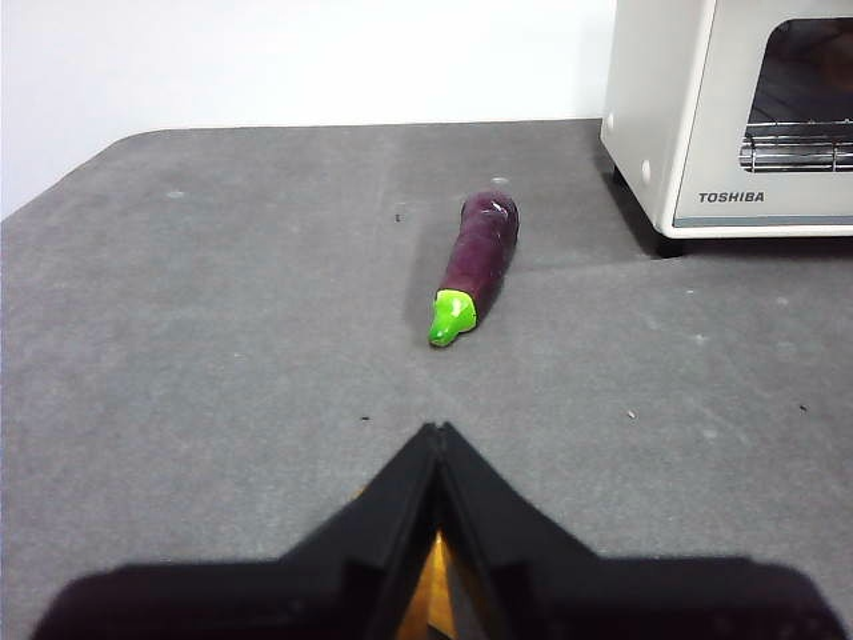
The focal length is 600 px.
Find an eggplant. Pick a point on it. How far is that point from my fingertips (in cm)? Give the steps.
Where the fingertips would meet: at (441, 466), depth ≈ 12.3 cm
Eggplant: at (487, 239), depth ≈ 40.2 cm
Forward = object depth - fingertip depth = 40.2 - 12.3 = 27.9 cm
Right of the fingertips ≈ 3.3 cm
Down from the fingertips ≈ -8.4 cm
Straight-line distance = sqrt(forward^2 + right^2 + down^2) = sqrt(27.9^2 + 3.3^2 + (-8.4)^2) = 29.3 cm
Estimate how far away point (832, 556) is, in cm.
23.3
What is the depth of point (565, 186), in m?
0.561
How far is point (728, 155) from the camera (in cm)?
37.6
